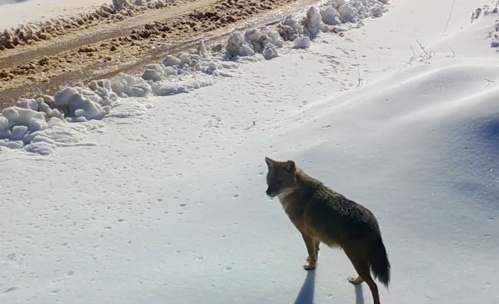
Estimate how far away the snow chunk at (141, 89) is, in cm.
1008.6
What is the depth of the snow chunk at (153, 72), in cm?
1058.6
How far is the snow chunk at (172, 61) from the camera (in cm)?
1103.1
